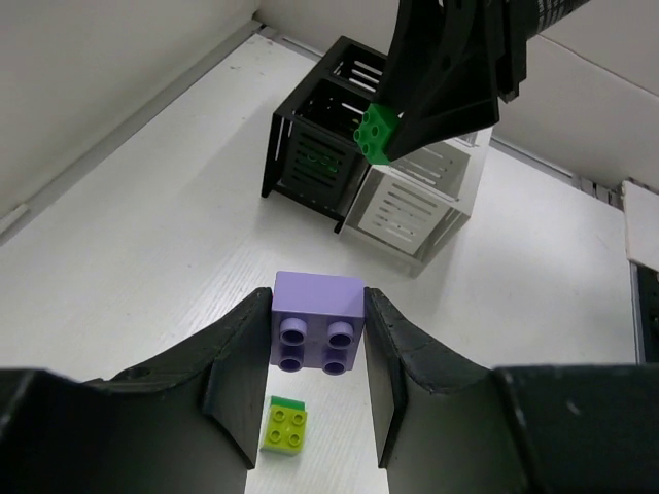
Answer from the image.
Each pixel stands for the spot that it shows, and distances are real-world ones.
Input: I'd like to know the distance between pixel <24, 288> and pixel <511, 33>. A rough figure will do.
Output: 45 cm
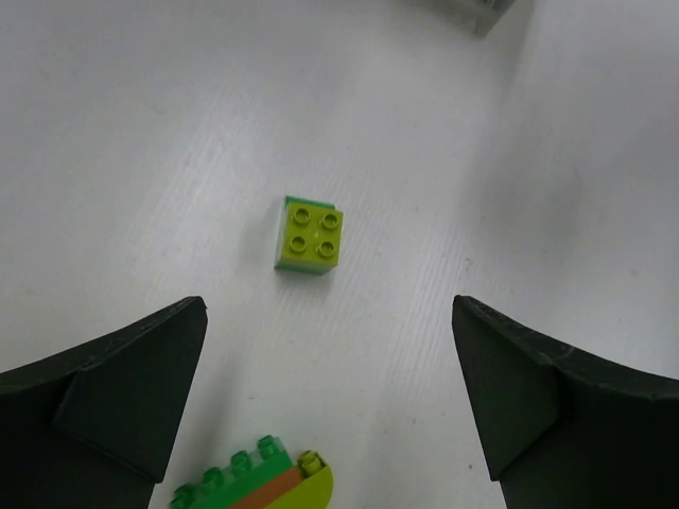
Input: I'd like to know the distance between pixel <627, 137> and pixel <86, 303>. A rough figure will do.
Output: 44 cm
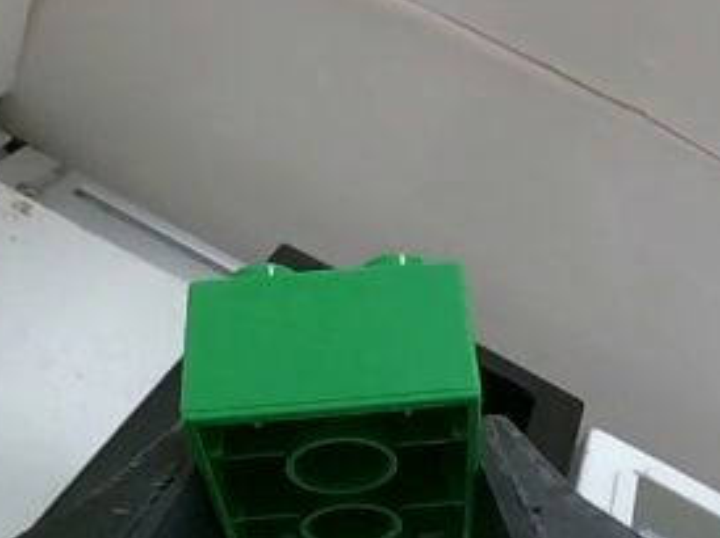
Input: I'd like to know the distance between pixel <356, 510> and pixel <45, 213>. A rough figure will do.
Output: 40 cm
